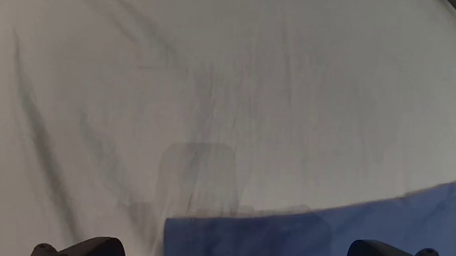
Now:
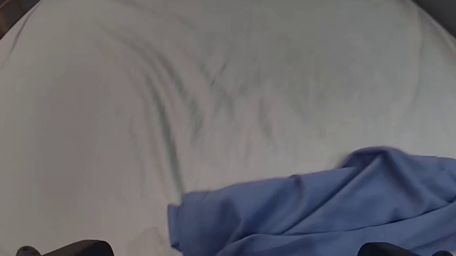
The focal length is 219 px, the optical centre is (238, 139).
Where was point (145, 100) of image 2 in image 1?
out of view
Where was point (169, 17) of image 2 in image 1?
[129, 27]
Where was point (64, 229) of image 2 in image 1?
out of view
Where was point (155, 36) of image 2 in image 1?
[95, 80]
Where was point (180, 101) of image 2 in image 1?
out of view
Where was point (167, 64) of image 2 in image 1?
[108, 179]
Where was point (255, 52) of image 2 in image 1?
[302, 145]
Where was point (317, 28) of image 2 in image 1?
[392, 69]
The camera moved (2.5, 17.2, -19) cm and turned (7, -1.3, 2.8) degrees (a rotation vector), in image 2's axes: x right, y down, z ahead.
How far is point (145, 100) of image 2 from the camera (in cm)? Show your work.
Same point in image 1: out of view, so can't triangulate
Depth ~ 28.5 cm
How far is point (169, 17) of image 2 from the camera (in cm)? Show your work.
Same point in image 1: (129, 27)
Lens distortion: too large to triangulate
Depth ~ 41.8 cm
